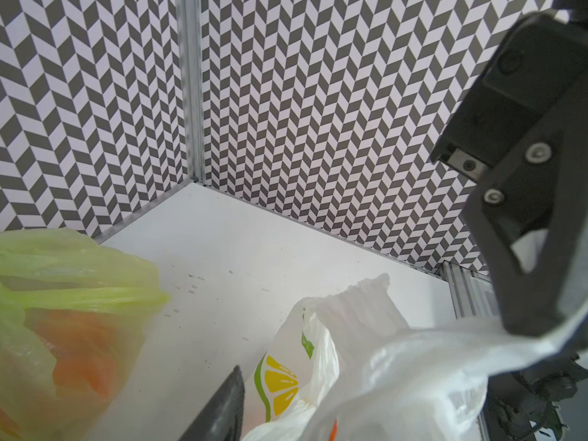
Identify whether the yellow-green bag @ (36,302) is left or right of the gripper in the image. Answer: left
By how much should the gripper move forward to bring its tips level with the yellow-green bag? Answer: ~4 inches
